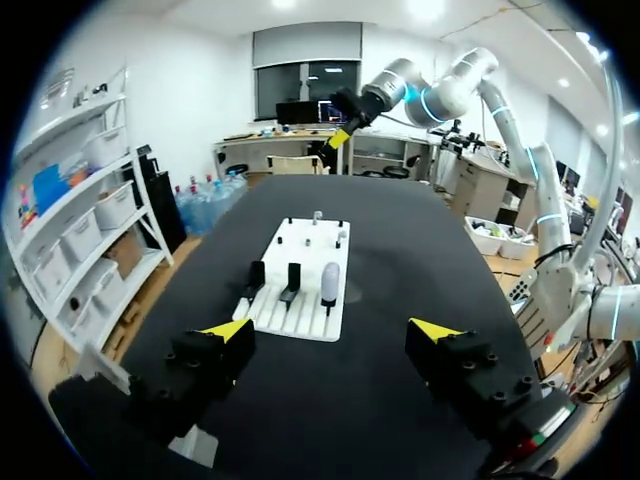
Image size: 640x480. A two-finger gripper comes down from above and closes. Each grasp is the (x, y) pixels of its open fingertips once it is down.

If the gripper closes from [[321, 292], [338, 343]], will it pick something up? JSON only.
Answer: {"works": false, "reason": "finger_hits_object"}

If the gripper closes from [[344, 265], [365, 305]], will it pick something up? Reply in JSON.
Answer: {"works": false, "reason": "misses"}

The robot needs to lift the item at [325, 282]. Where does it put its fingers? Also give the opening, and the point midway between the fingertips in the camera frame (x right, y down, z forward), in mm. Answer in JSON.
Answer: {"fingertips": [[314, 288], [345, 290]], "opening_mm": 44, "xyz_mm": [0, 62, 287]}

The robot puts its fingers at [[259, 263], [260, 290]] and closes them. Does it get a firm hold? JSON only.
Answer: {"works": false, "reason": "slips"}

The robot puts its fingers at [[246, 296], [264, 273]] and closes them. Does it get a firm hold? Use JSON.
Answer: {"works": false, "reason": "slips"}

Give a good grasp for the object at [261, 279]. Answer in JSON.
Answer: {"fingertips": [[241, 280], [271, 288]]}

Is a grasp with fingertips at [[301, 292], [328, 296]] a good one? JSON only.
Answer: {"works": false, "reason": "misses"}

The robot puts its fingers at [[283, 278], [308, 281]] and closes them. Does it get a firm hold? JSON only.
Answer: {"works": true}

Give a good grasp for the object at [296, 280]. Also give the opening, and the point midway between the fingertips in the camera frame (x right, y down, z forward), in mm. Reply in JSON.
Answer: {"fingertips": [[279, 290], [305, 294]], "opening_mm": 40, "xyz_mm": [-57, 72, 310]}

